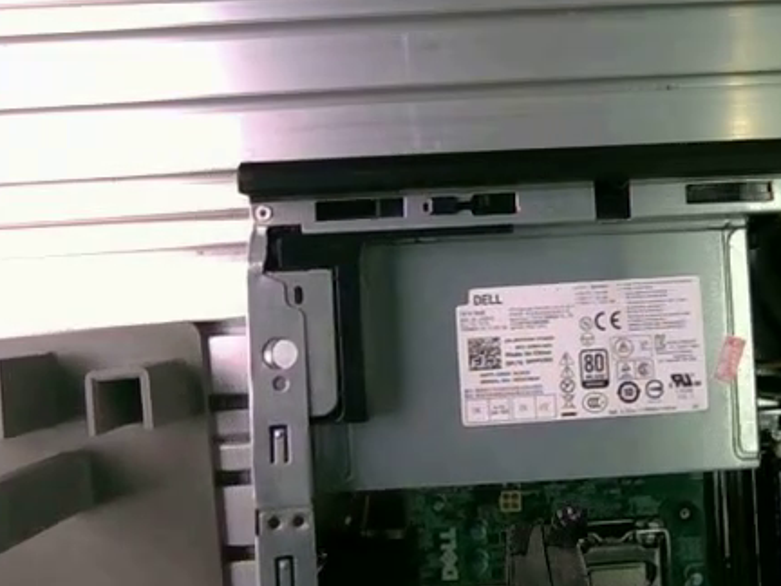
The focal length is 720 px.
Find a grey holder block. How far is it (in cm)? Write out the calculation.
Location: (149, 395)
Opposite edges: (87, 403), (191, 392)
Apparent size = √((191 − 87)² + (403 − 392)²) = 105 px
True size ≈ 4.8 cm
Distance from the camera = focal length × true size / apparent size = 720 × 4.8 / 105 = 32.9 cm
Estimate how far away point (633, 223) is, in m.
0.222
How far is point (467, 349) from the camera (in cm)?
22.3
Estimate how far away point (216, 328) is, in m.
0.379
